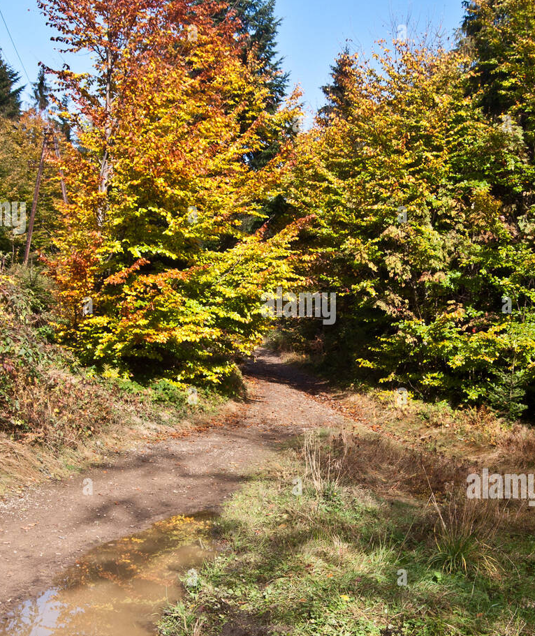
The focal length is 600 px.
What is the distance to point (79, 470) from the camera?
8.85 m

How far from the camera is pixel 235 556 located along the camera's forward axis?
243 inches

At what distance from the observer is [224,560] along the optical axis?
605 cm

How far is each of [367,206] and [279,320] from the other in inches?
562

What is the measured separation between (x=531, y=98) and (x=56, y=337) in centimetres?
1192

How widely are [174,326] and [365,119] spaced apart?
895cm

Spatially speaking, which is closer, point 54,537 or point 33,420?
point 54,537

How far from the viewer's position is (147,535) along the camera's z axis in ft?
22.8

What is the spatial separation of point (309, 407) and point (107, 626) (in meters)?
12.0

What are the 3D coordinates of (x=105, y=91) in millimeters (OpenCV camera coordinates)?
(-3740, -5229, 14286)

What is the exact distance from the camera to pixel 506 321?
1362 centimetres

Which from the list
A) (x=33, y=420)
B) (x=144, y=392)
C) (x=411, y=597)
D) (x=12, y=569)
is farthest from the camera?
(x=144, y=392)

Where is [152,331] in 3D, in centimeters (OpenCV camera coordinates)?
(-226, 28, 1197)

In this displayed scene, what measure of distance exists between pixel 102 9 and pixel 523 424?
44.4 ft

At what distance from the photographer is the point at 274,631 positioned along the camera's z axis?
15.2 feet

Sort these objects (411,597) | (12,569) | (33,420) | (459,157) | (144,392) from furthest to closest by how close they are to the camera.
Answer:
(459,157) > (144,392) > (33,420) > (12,569) > (411,597)

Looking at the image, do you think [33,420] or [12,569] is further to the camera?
[33,420]

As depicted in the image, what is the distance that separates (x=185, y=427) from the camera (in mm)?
12179

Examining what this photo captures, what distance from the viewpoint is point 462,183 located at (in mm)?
14979

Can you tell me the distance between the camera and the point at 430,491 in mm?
8059

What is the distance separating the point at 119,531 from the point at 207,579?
70.2 inches

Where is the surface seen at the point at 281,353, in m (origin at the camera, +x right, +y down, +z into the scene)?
(0.67, 1.70, 28.34)

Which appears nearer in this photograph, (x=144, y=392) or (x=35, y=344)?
(x=35, y=344)
